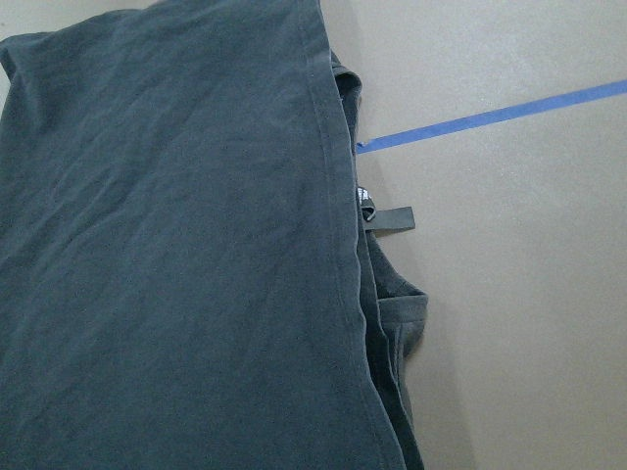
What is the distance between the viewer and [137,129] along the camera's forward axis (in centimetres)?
41.3

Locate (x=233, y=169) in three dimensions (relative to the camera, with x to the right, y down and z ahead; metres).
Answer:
(-0.065, -0.051, 0.365)

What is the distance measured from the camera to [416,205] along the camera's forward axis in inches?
12.50

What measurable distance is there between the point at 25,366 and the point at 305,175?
269mm

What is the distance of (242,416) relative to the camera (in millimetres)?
297

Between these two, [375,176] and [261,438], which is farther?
[375,176]

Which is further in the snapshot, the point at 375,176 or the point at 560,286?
the point at 375,176

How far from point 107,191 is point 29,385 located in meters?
0.17

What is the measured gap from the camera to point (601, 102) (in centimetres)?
30.5

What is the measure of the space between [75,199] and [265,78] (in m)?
0.20

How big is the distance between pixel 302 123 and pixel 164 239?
14.3 cm

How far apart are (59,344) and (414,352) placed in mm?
275

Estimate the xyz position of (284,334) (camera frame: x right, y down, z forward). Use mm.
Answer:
(-20, 68, 307)

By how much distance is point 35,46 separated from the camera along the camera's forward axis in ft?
1.62

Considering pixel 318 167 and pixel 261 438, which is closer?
pixel 261 438

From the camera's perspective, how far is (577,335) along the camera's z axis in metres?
0.26

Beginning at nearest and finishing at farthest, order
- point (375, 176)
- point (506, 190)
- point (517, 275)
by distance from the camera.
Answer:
point (517, 275) < point (506, 190) < point (375, 176)

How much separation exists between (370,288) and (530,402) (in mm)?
112

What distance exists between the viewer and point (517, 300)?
0.910 feet

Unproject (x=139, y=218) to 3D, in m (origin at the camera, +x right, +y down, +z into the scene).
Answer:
(-0.146, -0.012, 0.377)

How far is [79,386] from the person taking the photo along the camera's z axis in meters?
0.34

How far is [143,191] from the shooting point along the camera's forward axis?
0.39m

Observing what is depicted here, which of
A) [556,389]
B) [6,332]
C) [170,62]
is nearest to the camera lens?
[556,389]
